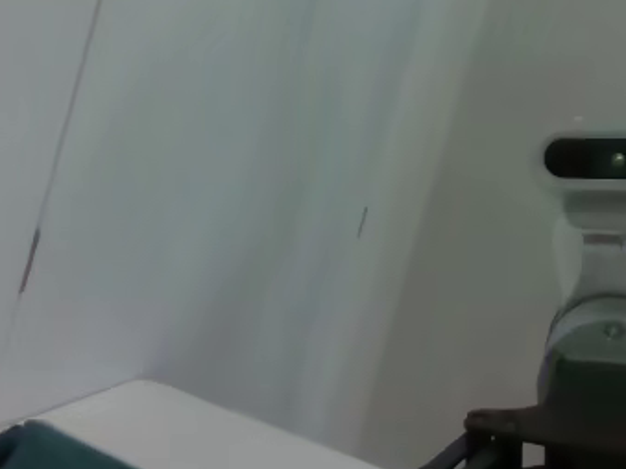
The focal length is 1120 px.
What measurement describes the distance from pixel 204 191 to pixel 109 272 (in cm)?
14.0

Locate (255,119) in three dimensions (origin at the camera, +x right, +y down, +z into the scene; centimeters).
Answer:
(-5.2, -10.6, 102.4)

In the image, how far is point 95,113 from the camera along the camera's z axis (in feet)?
2.511

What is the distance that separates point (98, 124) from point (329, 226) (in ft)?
1.944

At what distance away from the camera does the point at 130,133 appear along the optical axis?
819mm

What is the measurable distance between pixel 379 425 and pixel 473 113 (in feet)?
1.696

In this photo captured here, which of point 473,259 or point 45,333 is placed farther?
point 473,259

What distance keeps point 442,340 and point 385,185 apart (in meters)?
0.364

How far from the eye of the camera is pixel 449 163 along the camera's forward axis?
5.719 feet

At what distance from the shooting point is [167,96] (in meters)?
0.854

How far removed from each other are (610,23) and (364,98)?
0.555 meters

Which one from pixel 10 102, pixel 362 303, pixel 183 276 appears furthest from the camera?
pixel 362 303

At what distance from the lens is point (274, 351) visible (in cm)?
130.4

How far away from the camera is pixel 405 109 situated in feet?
4.857

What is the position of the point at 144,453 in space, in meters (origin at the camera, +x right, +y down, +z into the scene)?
(-0.123, 0.161, 0.847)

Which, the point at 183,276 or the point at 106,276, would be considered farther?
the point at 183,276

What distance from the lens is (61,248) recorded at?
79.0 cm

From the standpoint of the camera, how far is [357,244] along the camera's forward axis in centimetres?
147.4

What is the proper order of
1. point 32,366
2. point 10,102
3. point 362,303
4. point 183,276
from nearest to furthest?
point 10,102
point 32,366
point 183,276
point 362,303

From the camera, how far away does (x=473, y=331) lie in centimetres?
174.3

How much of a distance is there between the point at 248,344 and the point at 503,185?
2.137 ft

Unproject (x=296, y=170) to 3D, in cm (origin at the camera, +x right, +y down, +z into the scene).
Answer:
(-1.7, -6.6, 116.7)

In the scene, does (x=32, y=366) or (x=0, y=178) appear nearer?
(x=0, y=178)
